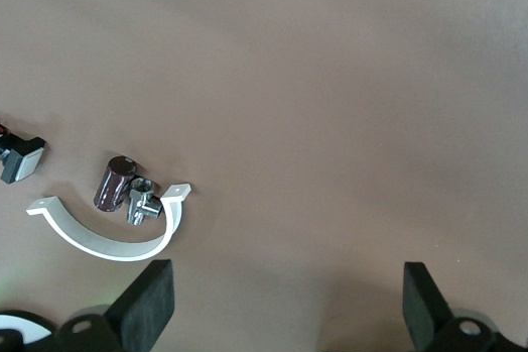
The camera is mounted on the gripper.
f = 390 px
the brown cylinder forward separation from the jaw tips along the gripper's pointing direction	250mm
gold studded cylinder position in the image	not in this picture
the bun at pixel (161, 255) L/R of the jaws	not visible
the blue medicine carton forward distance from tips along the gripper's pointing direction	blue medicine carton not visible
